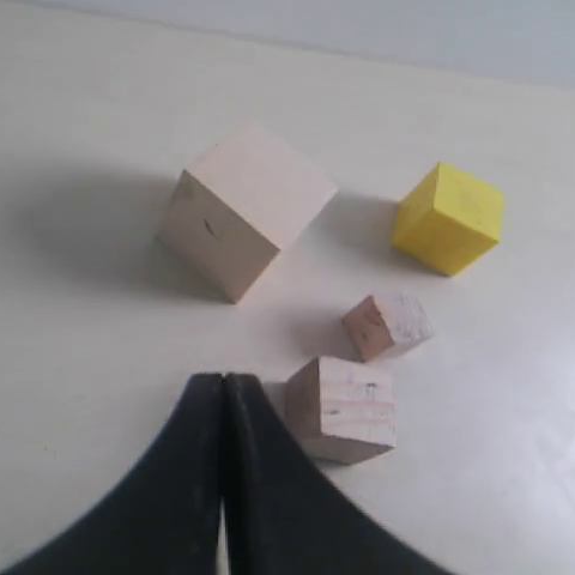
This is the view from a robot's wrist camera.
[request] Which of the two, the small cube near (386, 324) or the medium pale wood cube near (244, 200), is physically smaller?
[A] the small cube
[B] the medium pale wood cube
[reply] [A]
[request] Is the medium pale wood cube near (244, 200) on the right-hand or left-hand side of the small cube near (386, 324) in this picture?
[A] left
[B] right
[reply] [A]
[request] With fingers that open to 5 centimetres, is the yellow cube near (449, 216) too wide for the gripper to close around it?
[A] Yes
[B] No
[reply] [A]
[request] Left or right: in which direction does the yellow cube near (449, 216) need to move to be horizontally centred, with the camera kept still?
[A] right
[B] left
[reply] [B]
[request] Toward the small cube near (386, 324) in the image: is the yellow cube near (449, 216) moved up or down?
[A] up
[B] down
[reply] [B]
